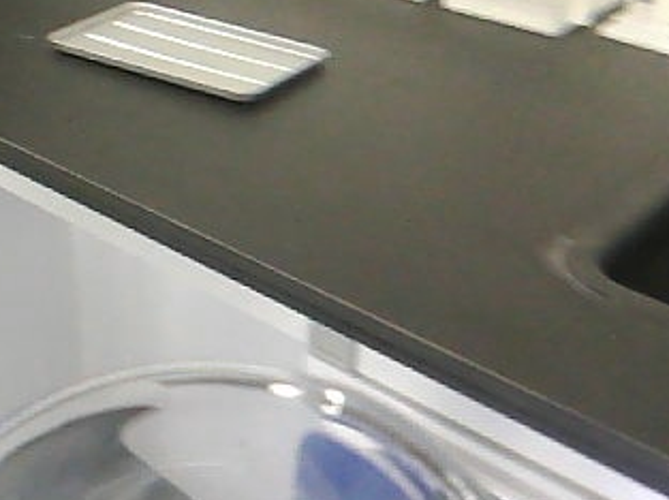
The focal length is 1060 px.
Query: What's the camera-distance offset of the surface at (225, 178) beyond the surface at (415, 360)? A rough figure will do.
Result: 16 cm.
Query: What's the camera-distance offset of the surface at (462, 30) beyond the surface at (139, 167)? A rough figure will do.
Result: 32 cm.
Query: What's the camera-distance offset of the surface at (206, 77) beyond the surface at (167, 445)? A rough figure will do.
Result: 85 cm.
Query: Estimate the distance from the camera to the surface at (394, 129). A rough figure will do.
Result: 91 cm.
Query: Tell me how far it is between the surface at (167, 445) and the surface at (415, 360). A rough figure will do.
Result: 54 cm.
